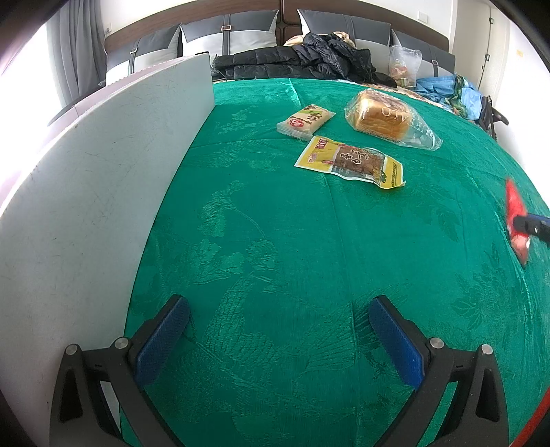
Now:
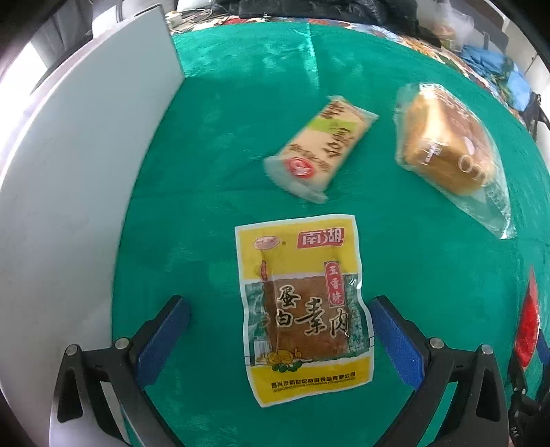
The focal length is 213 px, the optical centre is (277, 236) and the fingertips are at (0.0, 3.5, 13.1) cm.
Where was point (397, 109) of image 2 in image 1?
[347, 107]
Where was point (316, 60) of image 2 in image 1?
[298, 95]
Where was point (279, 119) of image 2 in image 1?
[280, 117]
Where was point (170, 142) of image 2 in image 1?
[215, 127]
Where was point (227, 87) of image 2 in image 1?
[245, 107]
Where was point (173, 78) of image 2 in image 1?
[211, 101]
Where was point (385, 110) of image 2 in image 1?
[341, 111]
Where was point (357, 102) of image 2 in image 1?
[323, 107]
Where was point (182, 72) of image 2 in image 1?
[214, 101]
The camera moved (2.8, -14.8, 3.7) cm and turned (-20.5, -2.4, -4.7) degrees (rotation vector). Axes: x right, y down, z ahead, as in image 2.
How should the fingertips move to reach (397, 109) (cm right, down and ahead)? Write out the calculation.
Match in image 1: (347, 107)
Lens distortion: too large to triangulate
Estimated depth ≈ 14.9 cm
Right of the camera ≈ 11.2 cm
Down from the camera ≈ -11.9 cm
From the fingertips = (right, down, depth) − fingertips = (11.2, -11.9, 14.9) − (0.0, 3.5, 13.1) = (11.2, -15.4, 1.8) cm
Between the fingers? no
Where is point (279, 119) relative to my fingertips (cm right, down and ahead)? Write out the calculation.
Match in image 1: (280, 117)
Lens distortion: too large to triangulate
Estimated depth ≈ 14.3 cm
Right of the camera ≈ 0.1 cm
Down from the camera ≈ -8.8 cm
From the fingertips = (right, down, depth) − fingertips = (0.1, -8.8, 14.3) − (0.0, 3.5, 13.1) = (0.1, -12.3, 1.2) cm
Between the fingers? no
